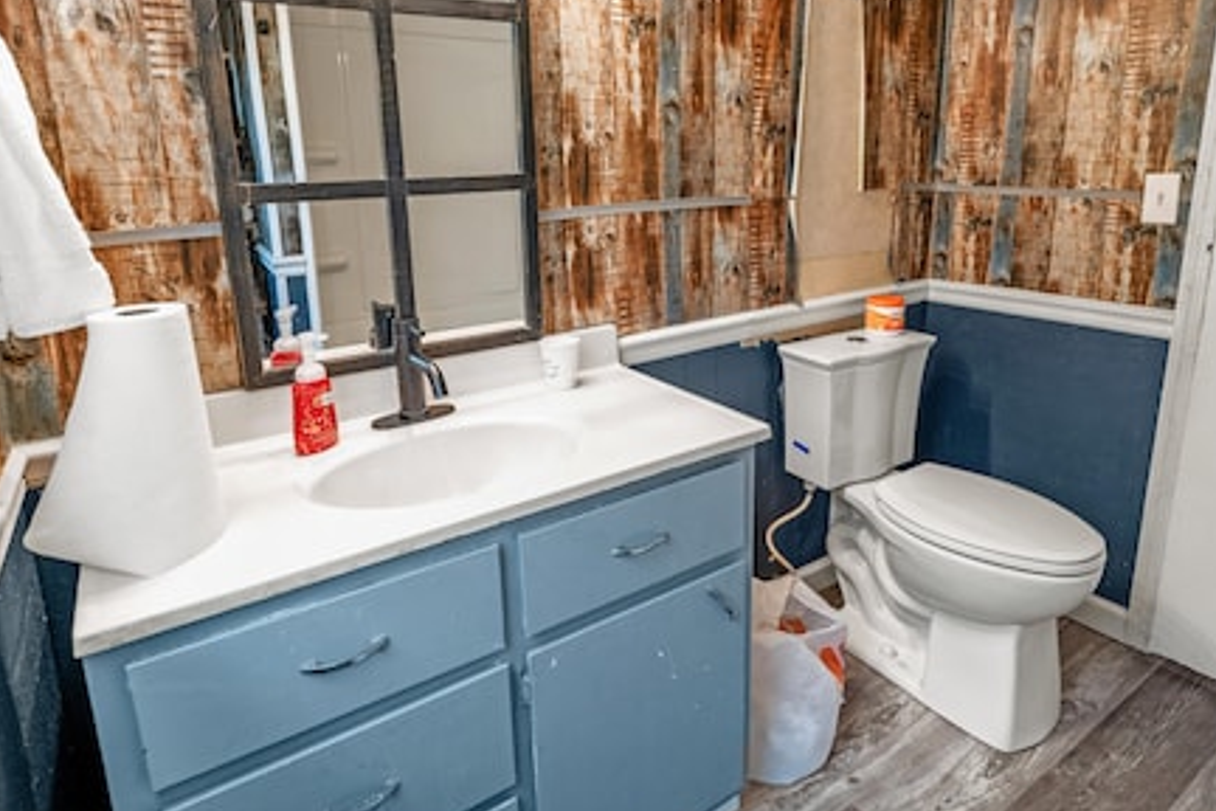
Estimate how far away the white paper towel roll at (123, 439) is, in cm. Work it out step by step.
Opposite edges: (184, 305), (108, 572)
Real span ~ 32.6 cm
Span in pixels = sqrt((184 - 108)**2 + (572 - 305)**2) = 278 px
Focal length ~ 760 px
Distance = focal length * real span / span in pixels = 760 * 32.6 / 278 = 89.1 cm
